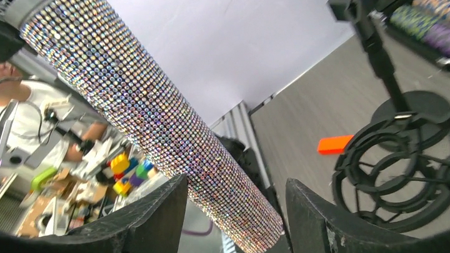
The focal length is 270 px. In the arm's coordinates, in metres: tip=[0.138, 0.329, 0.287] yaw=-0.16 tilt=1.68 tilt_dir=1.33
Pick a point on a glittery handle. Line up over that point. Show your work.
Glittery handle: pixel (77, 34)
Going straight down, the gripper lands at: (251, 195)
Error right in the image ≈ -0.006 m
Error up in the image ≈ 0.015 m
Image right, in the arm's axes = (cos(yaw), sin(yaw)) = (cos(-0.16), sin(-0.16)) = (0.987, -0.159)
Image up, in the arm's axes = (-sin(yaw), cos(yaw)) = (0.159, 0.987)
Move = error right × image right + error up × image up = -0.006 × (0.987, -0.159) + 0.015 × (0.159, 0.987) = (-0.004, 0.016) m
Target = tip + move = (0.138, 0.329) + (-0.004, 0.016) = (0.134, 0.345) m
Length of the move = √((-0.004)² + 0.016²) = 0.016 m
Lined up before moving (within 0.02 m)? 0.016 < 0.02, so yes
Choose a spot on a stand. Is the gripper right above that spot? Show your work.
Stand: pixel (416, 102)
Going straight down, the gripper lands at: (251, 195)
Error right in the image ≈ 0.146 m
Error up in the image ≈ 0.243 m
Image right, in the arm's axes = (cos(yaw), sin(yaw)) = (cos(-0.16), sin(-0.16)) = (0.987, -0.159)
Image up, in the arm's axes = (-sin(yaw), cos(yaw)) = (0.159, 0.987)
Move = error right × image right + error up × image up = 0.146 × (0.987, -0.159) + 0.243 × (0.159, 0.987) = (0.183, 0.217) m
Target = tip + move = (0.138, 0.329) + (0.183, 0.217) = (0.321, 0.546) m
Length of the move = √(0.183² + 0.217²) = 0.284 m
Lined up (within 0.02 m)? 0.284 ≥ 0.02, so no
